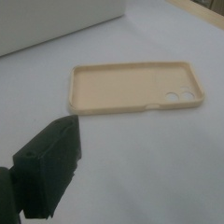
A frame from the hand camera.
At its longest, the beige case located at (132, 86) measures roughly 0.170 meters.
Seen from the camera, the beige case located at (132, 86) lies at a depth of 0.271 meters.
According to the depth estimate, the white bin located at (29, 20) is 0.282 meters from the camera.
